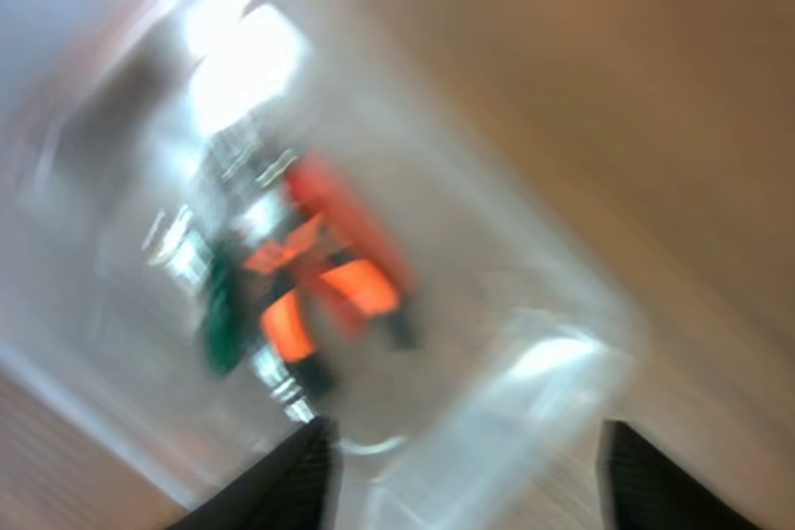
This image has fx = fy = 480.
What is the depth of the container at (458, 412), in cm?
28.8
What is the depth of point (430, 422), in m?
0.303
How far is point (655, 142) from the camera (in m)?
0.311
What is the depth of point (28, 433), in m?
0.279
